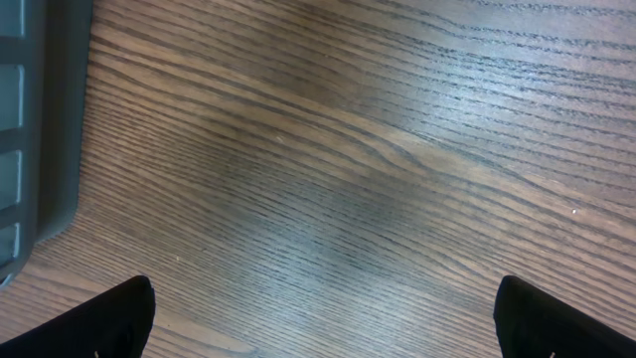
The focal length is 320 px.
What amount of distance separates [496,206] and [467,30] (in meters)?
0.087

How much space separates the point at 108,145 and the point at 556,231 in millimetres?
250

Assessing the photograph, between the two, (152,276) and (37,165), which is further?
(152,276)

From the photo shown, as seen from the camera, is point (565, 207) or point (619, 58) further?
point (565, 207)

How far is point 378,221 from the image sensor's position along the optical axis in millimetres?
176

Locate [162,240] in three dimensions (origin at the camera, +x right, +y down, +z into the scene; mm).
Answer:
(-98, 38, 201)

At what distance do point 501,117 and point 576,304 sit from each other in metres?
0.112

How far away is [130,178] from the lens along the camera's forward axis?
0.192 meters

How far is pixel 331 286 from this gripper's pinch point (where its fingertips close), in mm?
102

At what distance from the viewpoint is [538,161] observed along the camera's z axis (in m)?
0.156

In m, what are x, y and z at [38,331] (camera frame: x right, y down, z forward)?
(-0.057, 0.031, 0.064)

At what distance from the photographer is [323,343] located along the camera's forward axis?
20.5cm

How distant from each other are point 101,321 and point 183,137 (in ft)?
0.399

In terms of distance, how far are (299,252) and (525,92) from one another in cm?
14.1

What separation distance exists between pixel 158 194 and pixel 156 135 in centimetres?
3.5

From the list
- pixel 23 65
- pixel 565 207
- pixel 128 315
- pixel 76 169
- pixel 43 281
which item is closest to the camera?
pixel 128 315

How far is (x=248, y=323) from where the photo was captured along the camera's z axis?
0.209 meters

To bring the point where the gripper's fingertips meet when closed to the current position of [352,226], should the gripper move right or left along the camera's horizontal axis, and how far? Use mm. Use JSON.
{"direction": "right", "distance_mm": 19}

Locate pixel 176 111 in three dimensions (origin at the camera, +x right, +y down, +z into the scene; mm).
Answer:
(-78, -37, 176)

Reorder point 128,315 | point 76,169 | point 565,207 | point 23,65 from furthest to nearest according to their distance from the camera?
point 76,169 > point 565,207 > point 23,65 > point 128,315

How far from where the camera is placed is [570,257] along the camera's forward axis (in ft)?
0.545

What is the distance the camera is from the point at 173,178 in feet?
0.615

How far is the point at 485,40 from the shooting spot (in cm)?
14.5

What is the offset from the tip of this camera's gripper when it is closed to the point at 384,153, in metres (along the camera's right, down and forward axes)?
(0.034, -0.047, 0.071)

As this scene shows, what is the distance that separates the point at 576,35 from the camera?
0.456 ft

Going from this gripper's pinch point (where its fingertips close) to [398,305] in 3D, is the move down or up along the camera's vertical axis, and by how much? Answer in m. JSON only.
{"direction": "down", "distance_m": 0.040}
